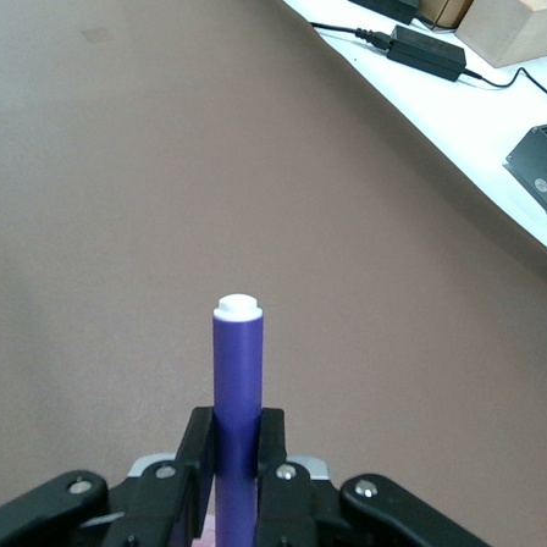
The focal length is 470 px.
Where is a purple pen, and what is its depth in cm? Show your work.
Pixel: (239, 315)
Opposite edges: (216, 420), (259, 420)
Apparent size = 259 − 216 = 43 px
Physical size ≈ 1.4 cm
Distance = focal length × physical size ÷ apparent size = 470 × 1.4 ÷ 43 = 15.3 cm
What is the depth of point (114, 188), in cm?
39.0
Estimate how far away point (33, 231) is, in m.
0.35
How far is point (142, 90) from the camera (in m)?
0.47
